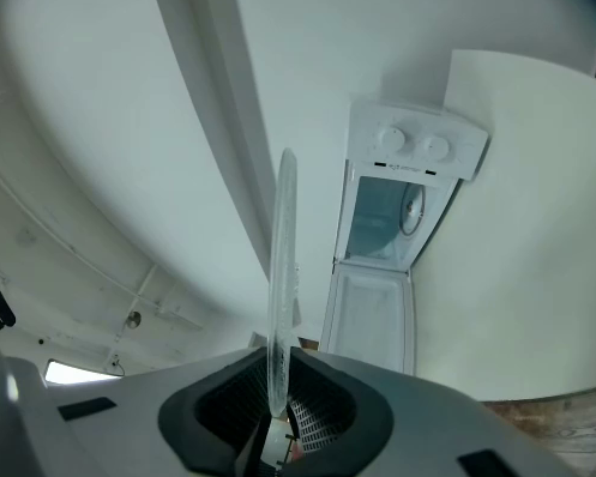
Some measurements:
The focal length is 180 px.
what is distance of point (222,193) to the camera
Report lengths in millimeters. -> 775
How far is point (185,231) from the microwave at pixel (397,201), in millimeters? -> 1256
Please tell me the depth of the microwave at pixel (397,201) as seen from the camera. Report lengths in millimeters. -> 635
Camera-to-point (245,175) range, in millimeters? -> 849
